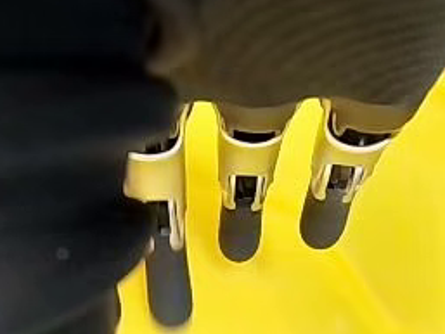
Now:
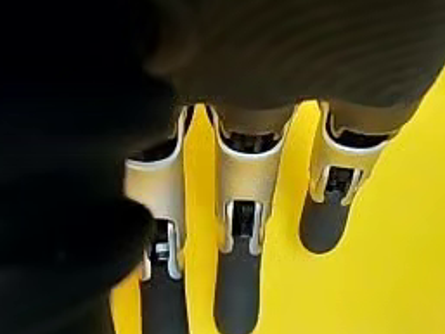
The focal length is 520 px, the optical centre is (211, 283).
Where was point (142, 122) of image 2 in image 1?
on the gripper
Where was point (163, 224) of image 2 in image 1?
on the gripper
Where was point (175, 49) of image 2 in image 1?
on the gripper
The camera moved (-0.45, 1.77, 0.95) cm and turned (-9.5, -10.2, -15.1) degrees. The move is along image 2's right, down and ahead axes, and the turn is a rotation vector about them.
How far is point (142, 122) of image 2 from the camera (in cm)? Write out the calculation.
Match in image 1: it moves with the camera, so can't triangulate
Depth ~ 5.9 cm
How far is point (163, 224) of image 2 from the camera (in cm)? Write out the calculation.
Match in image 1: it moves with the camera, so can't triangulate
Depth ~ 13.3 cm
